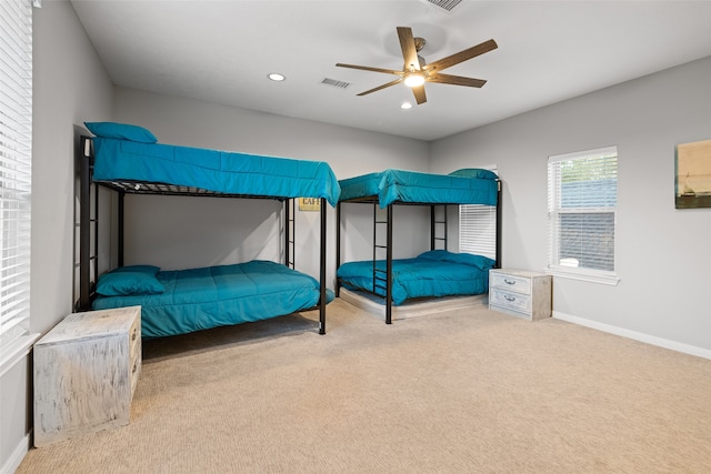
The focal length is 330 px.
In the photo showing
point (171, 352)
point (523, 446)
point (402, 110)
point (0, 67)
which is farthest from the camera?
point (402, 110)

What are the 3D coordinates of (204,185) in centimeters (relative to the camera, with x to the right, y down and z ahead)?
(-124, -42, 272)

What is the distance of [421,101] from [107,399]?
3230mm

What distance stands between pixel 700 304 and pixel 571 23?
271 cm

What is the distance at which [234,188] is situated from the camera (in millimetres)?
2848

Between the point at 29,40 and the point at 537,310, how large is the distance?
482 centimetres

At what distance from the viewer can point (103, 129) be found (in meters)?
2.35

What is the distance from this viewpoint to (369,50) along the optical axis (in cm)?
285

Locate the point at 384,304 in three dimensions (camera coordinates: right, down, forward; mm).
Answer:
(367, 844, 4109)

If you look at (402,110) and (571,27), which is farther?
(402,110)

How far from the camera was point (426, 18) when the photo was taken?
2.38 meters

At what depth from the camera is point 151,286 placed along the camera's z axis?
2.67 m

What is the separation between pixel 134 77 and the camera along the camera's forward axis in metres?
3.42

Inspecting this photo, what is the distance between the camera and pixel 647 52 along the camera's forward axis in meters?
2.83

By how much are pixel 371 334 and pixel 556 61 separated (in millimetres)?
3128

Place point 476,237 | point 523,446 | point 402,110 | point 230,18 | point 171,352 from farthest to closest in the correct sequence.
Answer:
point 476,237, point 402,110, point 171,352, point 230,18, point 523,446

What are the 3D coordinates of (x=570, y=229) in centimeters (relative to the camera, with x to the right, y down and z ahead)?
(263, -10, 404)

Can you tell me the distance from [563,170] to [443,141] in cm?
216

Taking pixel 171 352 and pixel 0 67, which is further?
pixel 171 352

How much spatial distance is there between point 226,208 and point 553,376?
3912 millimetres

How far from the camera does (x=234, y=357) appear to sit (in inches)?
111

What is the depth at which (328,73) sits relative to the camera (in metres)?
3.32

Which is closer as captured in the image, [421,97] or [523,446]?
[523,446]
